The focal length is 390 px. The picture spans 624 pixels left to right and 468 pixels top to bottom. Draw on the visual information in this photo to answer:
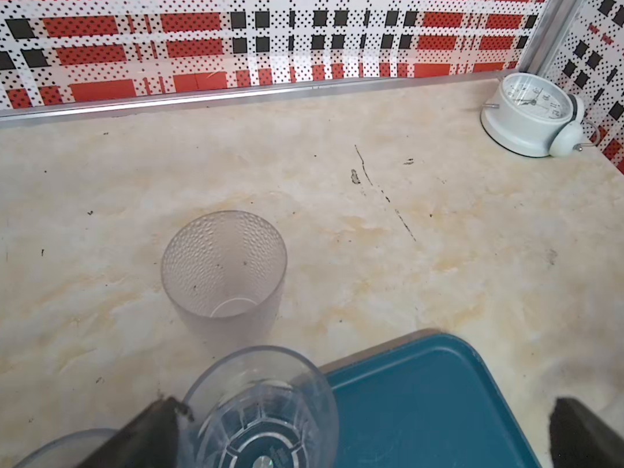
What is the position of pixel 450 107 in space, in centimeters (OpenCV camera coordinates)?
(20.6, -17.5, 54.1)

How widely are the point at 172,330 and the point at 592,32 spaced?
698mm

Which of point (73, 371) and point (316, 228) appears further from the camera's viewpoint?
point (316, 228)

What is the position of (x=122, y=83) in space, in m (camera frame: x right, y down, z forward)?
(-0.237, -0.182, 0.517)

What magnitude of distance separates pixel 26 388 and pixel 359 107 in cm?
42.9

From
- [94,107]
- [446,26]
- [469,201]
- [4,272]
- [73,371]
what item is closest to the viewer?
[73,371]

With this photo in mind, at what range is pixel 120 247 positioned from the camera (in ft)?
1.25

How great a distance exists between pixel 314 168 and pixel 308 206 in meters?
0.05

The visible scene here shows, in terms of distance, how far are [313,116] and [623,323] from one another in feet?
1.35

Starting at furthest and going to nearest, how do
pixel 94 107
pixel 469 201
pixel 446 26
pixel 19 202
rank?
pixel 446 26, pixel 94 107, pixel 469 201, pixel 19 202

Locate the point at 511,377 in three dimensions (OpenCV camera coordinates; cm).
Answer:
(17.6, 11.7, 33.1)

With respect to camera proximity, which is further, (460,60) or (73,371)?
(460,60)

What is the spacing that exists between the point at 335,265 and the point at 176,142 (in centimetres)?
22.8

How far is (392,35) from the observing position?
0.56 m

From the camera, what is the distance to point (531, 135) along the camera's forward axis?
473mm

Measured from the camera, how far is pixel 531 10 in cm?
57.6

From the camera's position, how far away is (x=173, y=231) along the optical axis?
0.39 meters

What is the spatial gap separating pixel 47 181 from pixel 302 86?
0.31 metres

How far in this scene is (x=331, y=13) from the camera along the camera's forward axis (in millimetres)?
518

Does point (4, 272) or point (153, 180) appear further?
point (153, 180)

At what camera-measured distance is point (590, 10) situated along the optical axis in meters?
0.54

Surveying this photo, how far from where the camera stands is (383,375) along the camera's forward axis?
1.059 feet

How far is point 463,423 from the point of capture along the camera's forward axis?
12.05 inches
